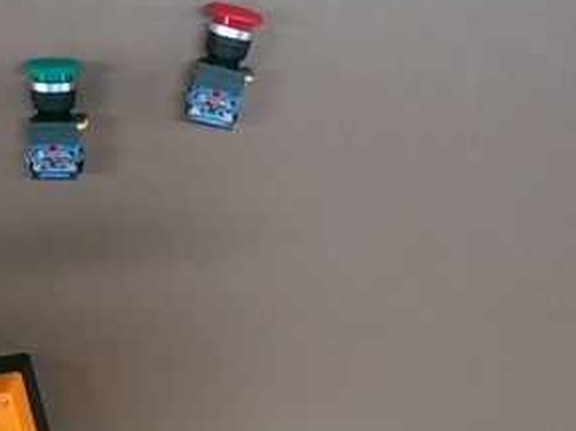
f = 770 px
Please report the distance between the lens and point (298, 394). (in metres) 0.605
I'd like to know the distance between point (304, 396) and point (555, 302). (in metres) 0.206
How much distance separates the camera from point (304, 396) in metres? 0.606
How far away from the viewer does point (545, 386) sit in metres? 0.625
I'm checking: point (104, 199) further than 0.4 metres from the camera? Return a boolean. True
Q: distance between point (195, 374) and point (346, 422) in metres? 0.128
